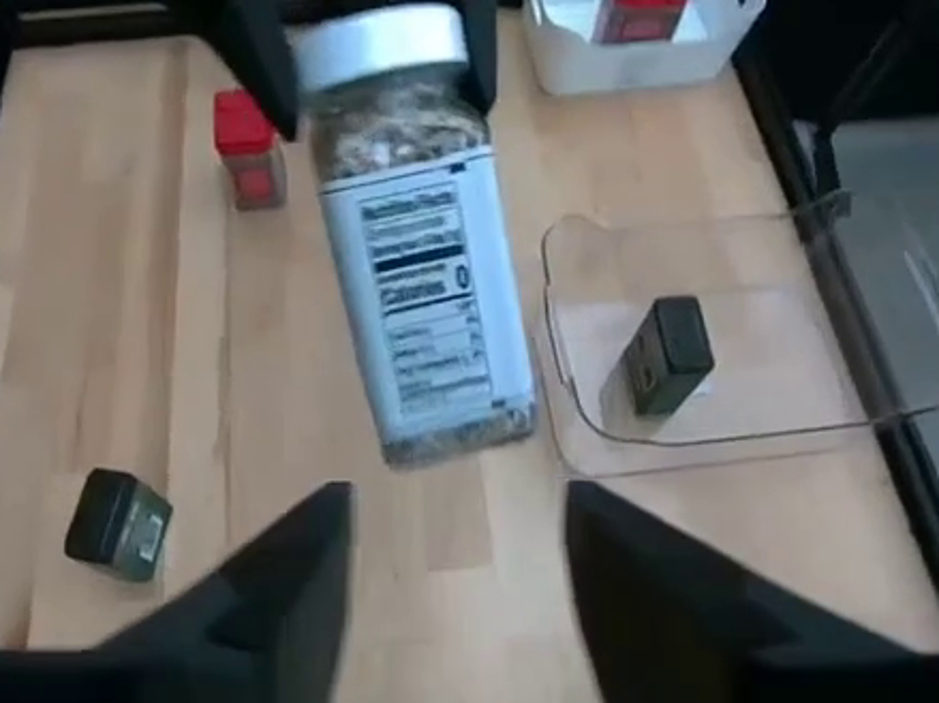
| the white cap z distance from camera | 15.2 cm. |
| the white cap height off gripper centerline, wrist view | Up: 7.5 cm. |
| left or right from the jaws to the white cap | Left. |
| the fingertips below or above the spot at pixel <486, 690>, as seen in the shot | Above. |
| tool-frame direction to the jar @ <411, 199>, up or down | Up. |
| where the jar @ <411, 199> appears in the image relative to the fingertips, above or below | Above. |
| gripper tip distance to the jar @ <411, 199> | 8.1 cm. |
